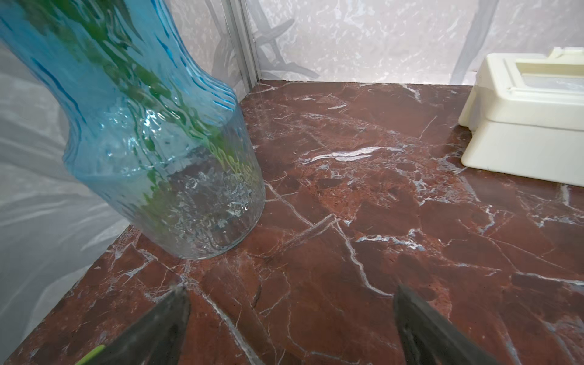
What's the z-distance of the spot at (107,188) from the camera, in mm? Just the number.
128
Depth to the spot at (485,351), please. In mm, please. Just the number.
130
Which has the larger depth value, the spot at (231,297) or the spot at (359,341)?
spot at (231,297)
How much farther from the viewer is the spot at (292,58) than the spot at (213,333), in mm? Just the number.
264
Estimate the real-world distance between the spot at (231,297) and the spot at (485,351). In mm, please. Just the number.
179
